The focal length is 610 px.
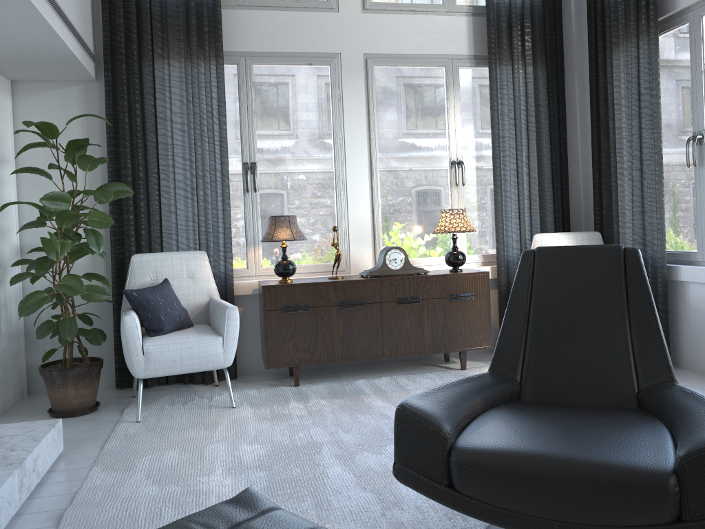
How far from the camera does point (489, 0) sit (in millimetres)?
4140

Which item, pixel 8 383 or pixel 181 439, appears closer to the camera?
pixel 181 439

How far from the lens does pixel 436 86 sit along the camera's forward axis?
4236 millimetres

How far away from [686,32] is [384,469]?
9.92 ft

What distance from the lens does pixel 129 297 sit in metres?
3.21

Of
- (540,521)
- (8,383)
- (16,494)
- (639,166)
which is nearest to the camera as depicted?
(540,521)

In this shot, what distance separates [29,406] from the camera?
11.2 feet

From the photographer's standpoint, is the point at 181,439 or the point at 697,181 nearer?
the point at 181,439

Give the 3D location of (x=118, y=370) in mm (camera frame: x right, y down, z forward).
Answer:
(-1416, 788, 3695)

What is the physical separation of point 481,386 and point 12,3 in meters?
2.35

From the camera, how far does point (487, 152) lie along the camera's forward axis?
4317 millimetres

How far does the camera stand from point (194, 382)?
12.3ft

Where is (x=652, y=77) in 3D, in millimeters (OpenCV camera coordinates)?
(1763, -955, 3587)

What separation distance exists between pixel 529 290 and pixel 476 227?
230 cm

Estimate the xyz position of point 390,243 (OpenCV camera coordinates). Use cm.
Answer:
(26, 2, 418)

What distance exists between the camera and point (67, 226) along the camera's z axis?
295 cm

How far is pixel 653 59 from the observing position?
3.57 m

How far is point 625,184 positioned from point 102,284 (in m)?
3.34

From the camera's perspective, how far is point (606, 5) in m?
3.98

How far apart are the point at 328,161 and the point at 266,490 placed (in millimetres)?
2398

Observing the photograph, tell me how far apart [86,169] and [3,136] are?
2.72 ft

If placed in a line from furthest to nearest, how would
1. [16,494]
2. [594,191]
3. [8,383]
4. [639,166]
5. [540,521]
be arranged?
1. [594,191]
2. [639,166]
3. [8,383]
4. [16,494]
5. [540,521]
